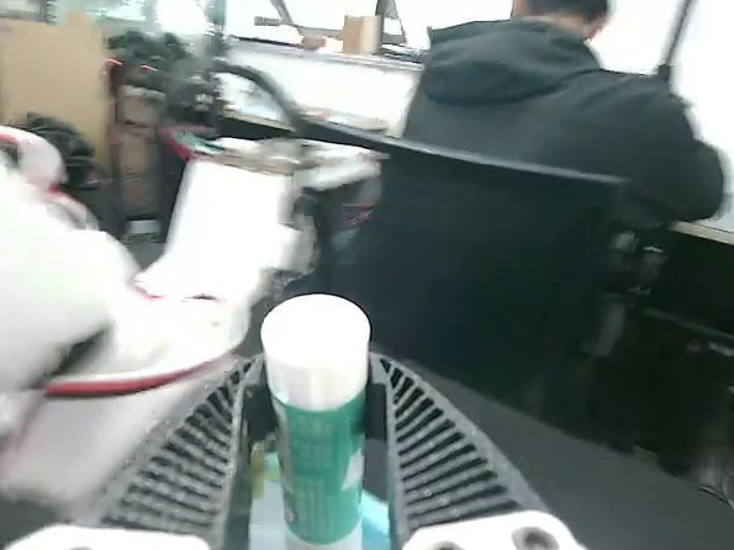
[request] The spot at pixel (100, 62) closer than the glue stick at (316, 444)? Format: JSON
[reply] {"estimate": false}
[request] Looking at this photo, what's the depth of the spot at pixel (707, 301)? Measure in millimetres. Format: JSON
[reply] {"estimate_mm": 1412}
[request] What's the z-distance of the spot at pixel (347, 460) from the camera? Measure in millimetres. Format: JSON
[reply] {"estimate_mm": 128}
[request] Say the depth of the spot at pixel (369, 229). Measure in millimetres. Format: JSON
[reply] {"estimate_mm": 788}
